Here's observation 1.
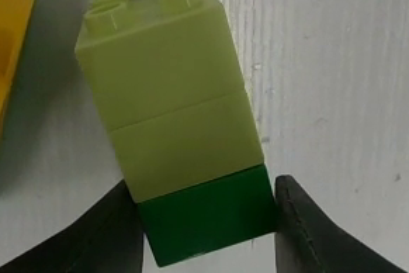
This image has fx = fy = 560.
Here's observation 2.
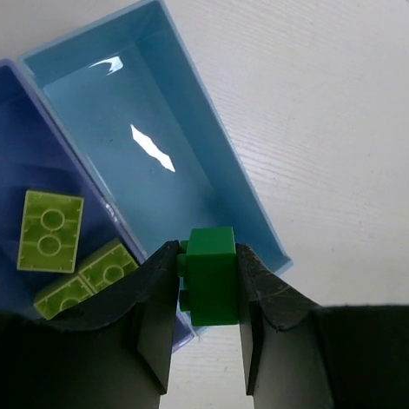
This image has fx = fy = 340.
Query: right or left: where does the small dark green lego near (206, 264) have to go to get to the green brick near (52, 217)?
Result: Left
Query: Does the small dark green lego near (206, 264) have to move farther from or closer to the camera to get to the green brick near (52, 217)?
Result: Farther
